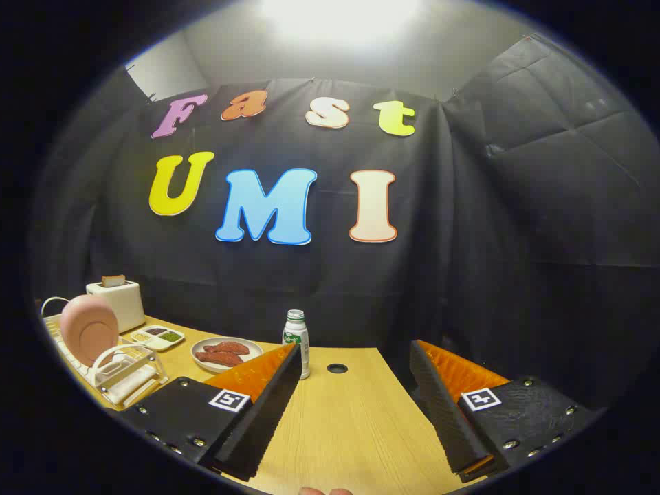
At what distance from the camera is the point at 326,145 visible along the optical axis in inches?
31.90

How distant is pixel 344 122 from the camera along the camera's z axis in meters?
0.832

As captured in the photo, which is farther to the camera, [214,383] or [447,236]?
[447,236]

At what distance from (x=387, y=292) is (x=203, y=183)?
0.846 m

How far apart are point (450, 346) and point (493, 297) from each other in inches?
11.16

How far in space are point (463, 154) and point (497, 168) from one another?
0.215 metres

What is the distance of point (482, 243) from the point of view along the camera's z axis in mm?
612

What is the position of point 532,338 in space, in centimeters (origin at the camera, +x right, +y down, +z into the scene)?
(48.3, 25.4, 33.4)

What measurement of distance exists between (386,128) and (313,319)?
930mm

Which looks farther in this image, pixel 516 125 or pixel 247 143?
pixel 247 143

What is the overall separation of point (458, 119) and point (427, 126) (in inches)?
6.39

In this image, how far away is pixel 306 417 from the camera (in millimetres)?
274

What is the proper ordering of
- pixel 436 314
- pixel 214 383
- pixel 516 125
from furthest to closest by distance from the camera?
pixel 436 314, pixel 516 125, pixel 214 383

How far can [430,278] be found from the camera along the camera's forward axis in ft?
2.511

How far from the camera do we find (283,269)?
2.432ft

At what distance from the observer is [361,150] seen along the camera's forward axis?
817 mm

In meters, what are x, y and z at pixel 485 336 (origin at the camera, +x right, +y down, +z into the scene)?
(0.451, 0.302, 0.498)

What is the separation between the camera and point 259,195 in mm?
768

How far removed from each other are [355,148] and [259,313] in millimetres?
787

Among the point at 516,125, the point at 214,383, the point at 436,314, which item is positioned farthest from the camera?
the point at 436,314

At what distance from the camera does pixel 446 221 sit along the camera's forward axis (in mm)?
779

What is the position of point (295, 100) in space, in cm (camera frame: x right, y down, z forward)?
(-19.0, -79.2, 83.4)

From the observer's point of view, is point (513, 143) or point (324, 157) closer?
point (513, 143)
